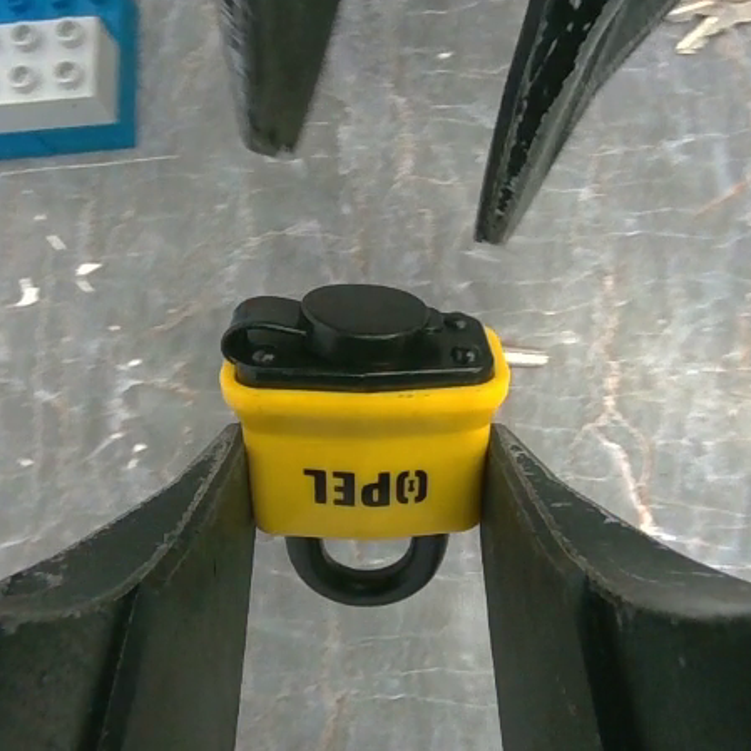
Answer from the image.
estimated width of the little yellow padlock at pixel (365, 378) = 4 cm
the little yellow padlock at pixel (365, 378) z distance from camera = 12 cm
